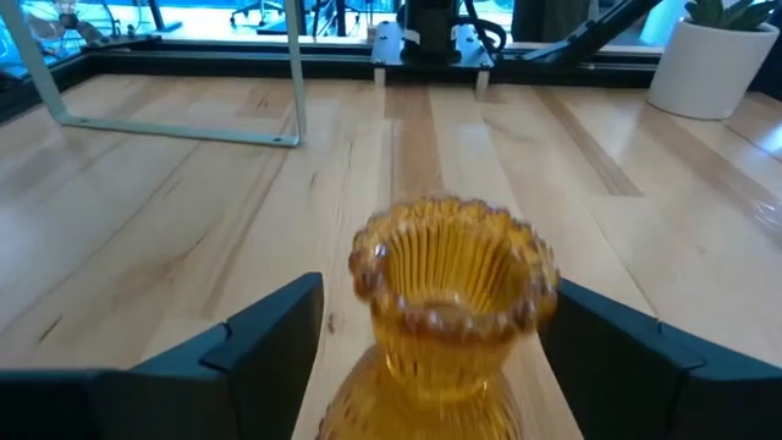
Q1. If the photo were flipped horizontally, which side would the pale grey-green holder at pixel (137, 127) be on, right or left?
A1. Right

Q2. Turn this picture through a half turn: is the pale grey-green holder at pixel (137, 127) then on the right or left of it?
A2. Right

